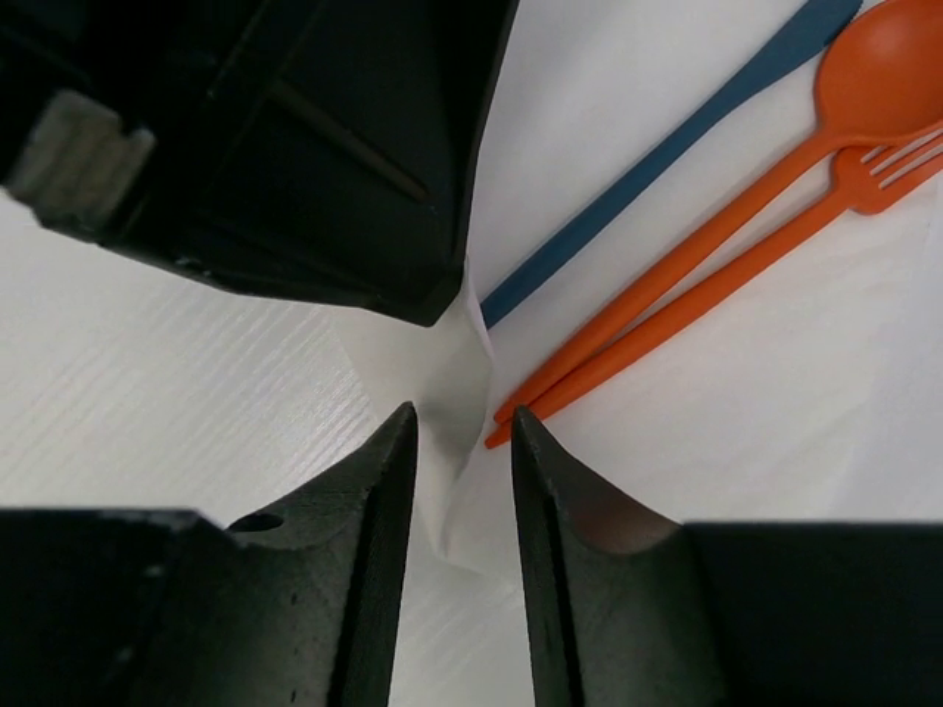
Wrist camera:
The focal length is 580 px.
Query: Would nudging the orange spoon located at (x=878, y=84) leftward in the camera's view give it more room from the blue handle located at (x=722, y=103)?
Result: no
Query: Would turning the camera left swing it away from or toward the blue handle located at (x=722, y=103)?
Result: away from
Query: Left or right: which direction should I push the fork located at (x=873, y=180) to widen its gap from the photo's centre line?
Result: right
